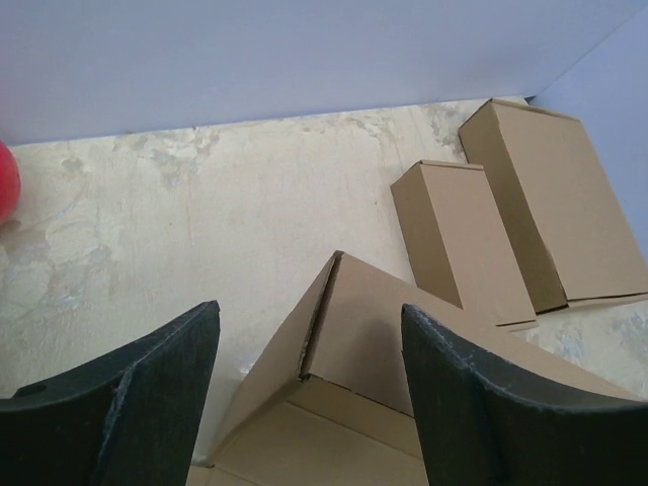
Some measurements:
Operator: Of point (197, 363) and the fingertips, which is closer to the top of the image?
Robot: The fingertips are closer to the top edge than point (197, 363).
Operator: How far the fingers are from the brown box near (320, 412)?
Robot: Something like 3.8 cm.
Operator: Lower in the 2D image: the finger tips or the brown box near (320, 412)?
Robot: In the 2D image, the brown box near (320, 412) appears lower than the finger tips.
